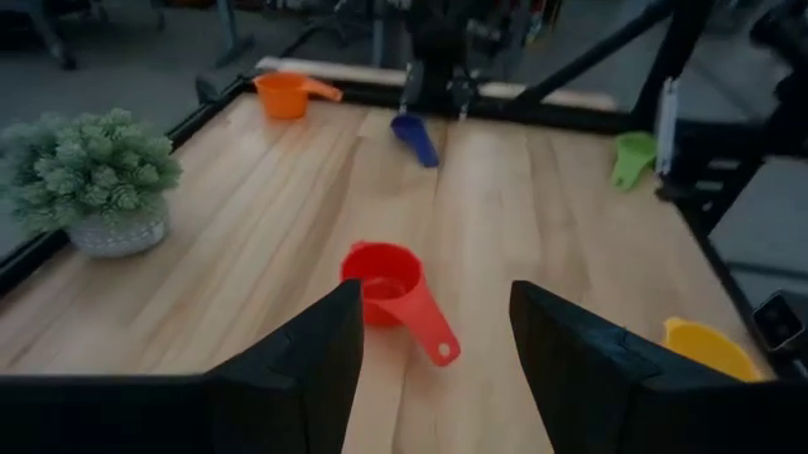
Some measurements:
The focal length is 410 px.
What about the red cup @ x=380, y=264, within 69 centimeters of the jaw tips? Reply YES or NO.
YES
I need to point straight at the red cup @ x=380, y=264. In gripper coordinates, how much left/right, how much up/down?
left: 3.8 centimeters, down: 11.8 centimeters
